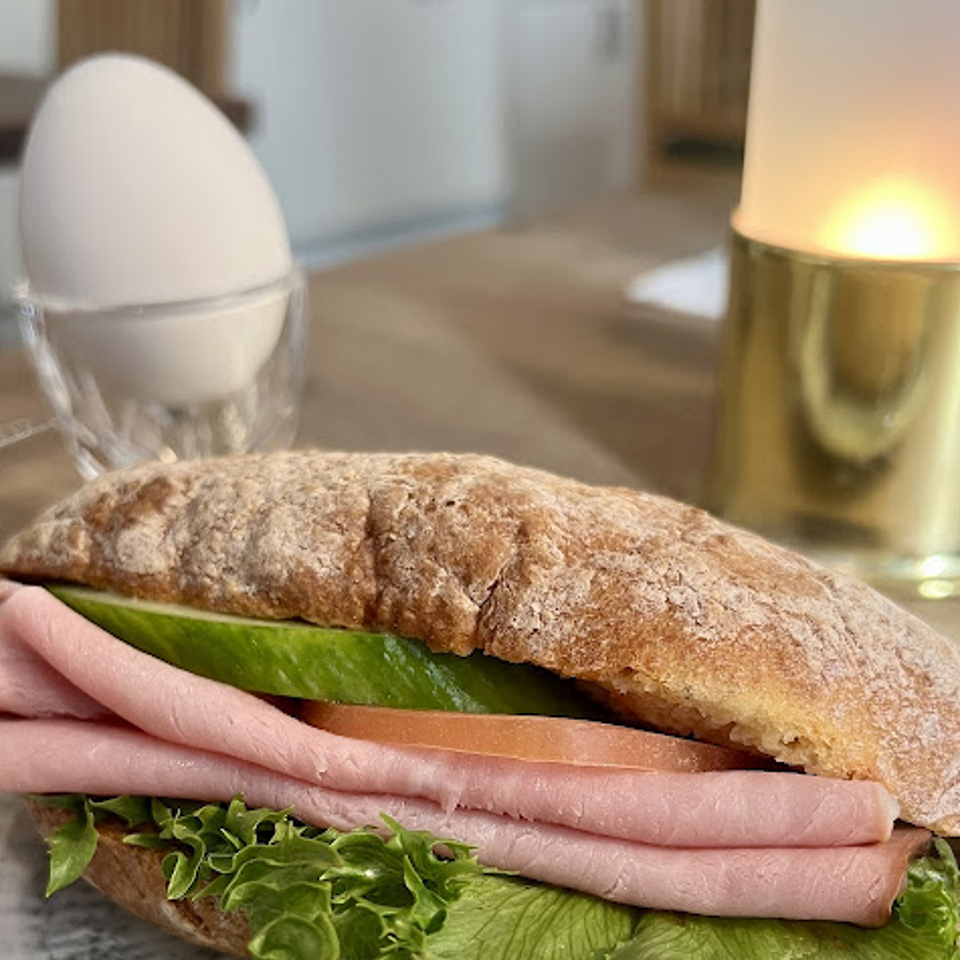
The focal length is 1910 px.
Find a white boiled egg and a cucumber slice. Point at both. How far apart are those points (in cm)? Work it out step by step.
White boiled egg: pixel (150, 233), depth ~ 31.6 cm
Cucumber slice: pixel (324, 659), depth ~ 21.8 cm
Offset in the image plane ~ 7.6 cm
Depth offset = 31.6 - 21.8 = 9.8 cm
Total distance = sqrt(offset in the image plane**2 + depth offset**2) = sqrt(7.6**2 + 9.8**2) = 12.4 cm
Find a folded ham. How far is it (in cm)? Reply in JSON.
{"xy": [320, 777], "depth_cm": 21.6}
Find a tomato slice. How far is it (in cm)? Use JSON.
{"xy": [526, 736], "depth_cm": 21.4}
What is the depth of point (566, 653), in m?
0.211
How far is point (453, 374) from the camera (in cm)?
41.2
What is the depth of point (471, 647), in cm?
21.3
